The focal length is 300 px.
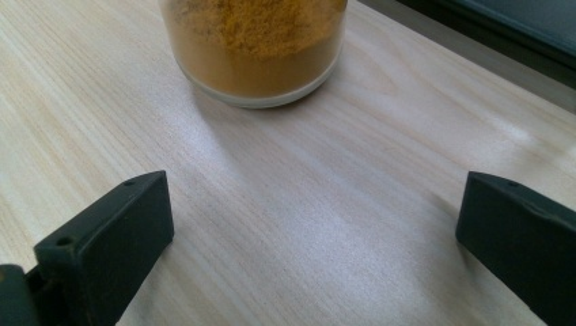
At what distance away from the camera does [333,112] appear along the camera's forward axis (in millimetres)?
159

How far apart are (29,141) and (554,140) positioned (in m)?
0.268

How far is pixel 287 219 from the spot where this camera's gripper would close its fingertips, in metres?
0.028

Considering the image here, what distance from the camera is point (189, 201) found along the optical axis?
0.134 m

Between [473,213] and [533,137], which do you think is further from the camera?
[533,137]

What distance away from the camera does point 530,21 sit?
0.177m

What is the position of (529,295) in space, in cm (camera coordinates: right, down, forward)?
(6.0, 3.3, 7.2)

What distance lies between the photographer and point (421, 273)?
0.399 ft

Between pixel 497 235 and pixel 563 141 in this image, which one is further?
pixel 563 141

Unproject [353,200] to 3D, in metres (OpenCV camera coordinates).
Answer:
(0.031, 0.017, 0.136)

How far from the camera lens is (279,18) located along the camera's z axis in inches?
4.46

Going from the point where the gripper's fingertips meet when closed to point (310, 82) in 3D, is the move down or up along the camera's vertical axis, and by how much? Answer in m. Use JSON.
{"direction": "up", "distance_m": 0.048}

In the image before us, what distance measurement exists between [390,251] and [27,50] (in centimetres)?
22.8

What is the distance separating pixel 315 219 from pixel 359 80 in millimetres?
86

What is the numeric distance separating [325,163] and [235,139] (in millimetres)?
47

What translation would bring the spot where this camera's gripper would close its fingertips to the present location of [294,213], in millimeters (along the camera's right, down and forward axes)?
(-6, 16, 20)

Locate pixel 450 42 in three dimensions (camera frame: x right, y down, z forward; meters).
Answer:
(0.103, -0.076, 0.185)

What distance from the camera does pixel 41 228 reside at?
127 mm

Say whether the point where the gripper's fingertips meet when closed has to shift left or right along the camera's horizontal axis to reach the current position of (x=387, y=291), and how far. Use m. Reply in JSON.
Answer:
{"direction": "right", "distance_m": 0.032}

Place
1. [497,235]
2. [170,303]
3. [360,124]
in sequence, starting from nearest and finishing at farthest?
[497,235] < [170,303] < [360,124]

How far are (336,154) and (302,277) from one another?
0.199 ft

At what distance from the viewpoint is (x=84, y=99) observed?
0.159 metres

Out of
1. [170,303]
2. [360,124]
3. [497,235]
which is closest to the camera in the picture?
[497,235]

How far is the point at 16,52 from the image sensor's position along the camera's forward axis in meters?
0.172

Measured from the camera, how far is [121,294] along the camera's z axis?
69 millimetres

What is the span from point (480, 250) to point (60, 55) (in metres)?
0.228
